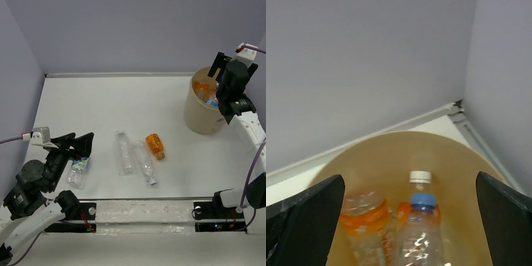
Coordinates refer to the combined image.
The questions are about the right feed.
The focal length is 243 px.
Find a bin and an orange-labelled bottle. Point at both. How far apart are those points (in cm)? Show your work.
Bin: pixel (466, 164), depth ≈ 28.8 cm
Orange-labelled bottle: pixel (364, 228), depth ≈ 28.9 cm
Offset in the image plane ≈ 14.3 cm
Depth offset = 28.9 - 28.8 = 0.1 cm
Distance = √(offset in the image plane² + depth offset²) = √(14.3² + 0.1²) = 14.3 cm
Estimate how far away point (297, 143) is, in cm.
54.3
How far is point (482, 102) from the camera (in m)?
0.566
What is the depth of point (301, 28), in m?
0.373
